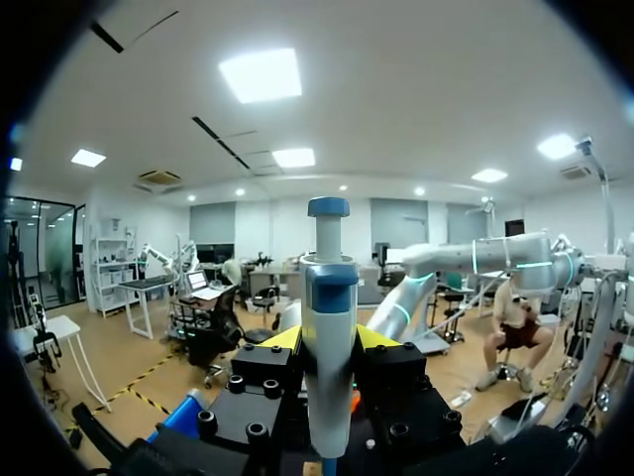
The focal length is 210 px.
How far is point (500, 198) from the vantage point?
4176mm

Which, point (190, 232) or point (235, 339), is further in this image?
point (190, 232)

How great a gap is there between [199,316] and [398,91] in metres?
3.51

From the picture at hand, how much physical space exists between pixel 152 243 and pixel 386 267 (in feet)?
19.63

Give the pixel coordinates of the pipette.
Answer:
(328, 367)

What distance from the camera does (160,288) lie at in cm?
378.8

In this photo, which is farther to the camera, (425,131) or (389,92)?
(425,131)

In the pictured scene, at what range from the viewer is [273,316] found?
349.8 centimetres

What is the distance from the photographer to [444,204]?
5439mm

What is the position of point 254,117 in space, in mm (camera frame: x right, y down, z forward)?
(-771, -1385, 1824)

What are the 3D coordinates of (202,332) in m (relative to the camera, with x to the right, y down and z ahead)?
(-0.987, 0.673, 1.364)

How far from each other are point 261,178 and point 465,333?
4415 mm

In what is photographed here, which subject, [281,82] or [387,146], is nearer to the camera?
[281,82]

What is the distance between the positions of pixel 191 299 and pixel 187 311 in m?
0.64

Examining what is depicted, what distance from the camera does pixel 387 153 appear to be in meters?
2.89

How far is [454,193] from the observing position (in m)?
4.52

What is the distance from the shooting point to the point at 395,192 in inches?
190.00

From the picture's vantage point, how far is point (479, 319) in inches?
110.54
